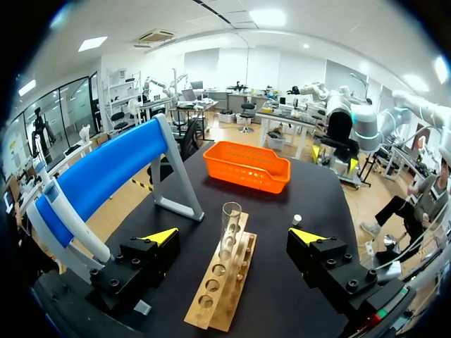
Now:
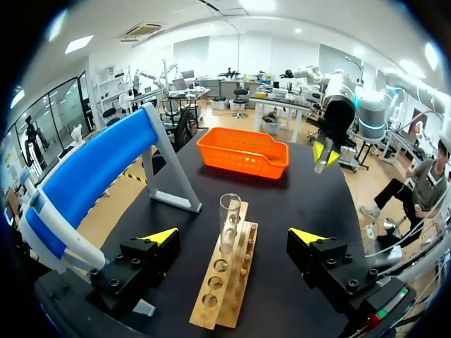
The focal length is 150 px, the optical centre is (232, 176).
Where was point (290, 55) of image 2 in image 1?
[297, 70]
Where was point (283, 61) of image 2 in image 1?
[290, 76]
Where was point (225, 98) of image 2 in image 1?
[232, 112]
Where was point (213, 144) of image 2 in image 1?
[219, 157]
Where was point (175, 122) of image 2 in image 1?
[182, 133]
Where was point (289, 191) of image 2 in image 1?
[289, 206]
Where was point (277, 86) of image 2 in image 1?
[283, 102]
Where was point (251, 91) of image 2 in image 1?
[258, 106]
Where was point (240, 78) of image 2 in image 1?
[248, 92]
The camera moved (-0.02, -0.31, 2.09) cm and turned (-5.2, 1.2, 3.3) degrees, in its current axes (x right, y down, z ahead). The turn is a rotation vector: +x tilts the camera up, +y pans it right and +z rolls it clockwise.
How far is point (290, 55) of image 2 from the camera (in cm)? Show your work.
In image 1: (297, 70)
Lens distortion: too large to triangulate
Depth by eye ≈ 324.7 cm
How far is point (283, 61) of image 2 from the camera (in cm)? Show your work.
In image 1: (290, 76)
Lens distortion: too large to triangulate
Depth by eye ≈ 346.1 cm
